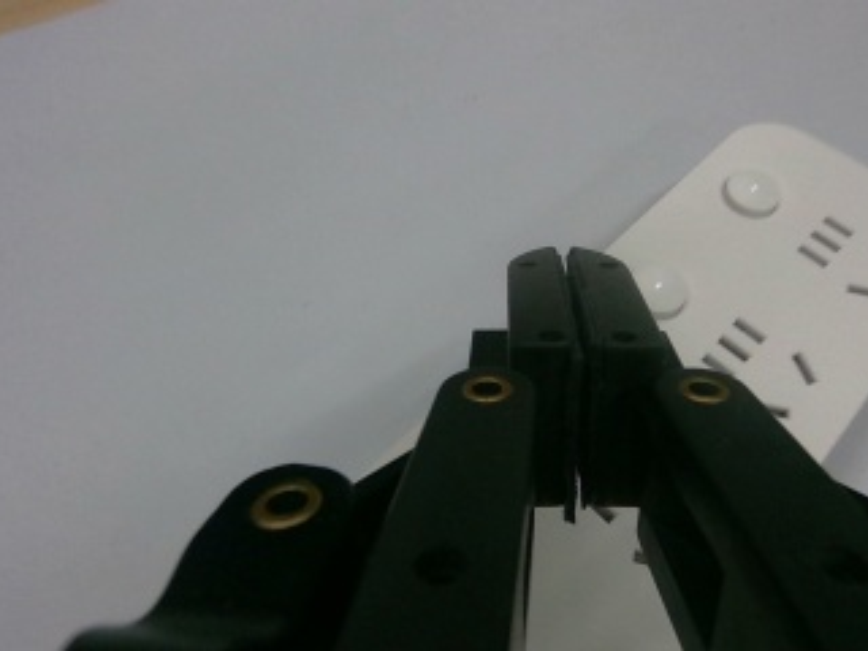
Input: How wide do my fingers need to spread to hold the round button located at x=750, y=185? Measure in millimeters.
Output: 14 mm
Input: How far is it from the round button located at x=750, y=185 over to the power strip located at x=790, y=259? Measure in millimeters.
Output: 24 mm
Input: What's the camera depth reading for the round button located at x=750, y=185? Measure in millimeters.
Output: 157 mm
